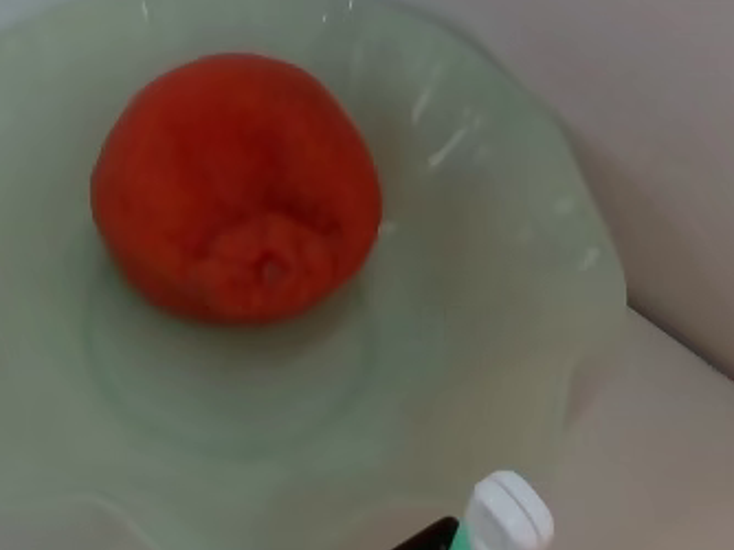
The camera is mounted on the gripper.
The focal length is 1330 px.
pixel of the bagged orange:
not in the image
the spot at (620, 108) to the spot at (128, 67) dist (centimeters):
15.8
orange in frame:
1
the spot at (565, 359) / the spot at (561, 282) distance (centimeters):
2.5
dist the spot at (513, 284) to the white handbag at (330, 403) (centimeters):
no white handbag visible
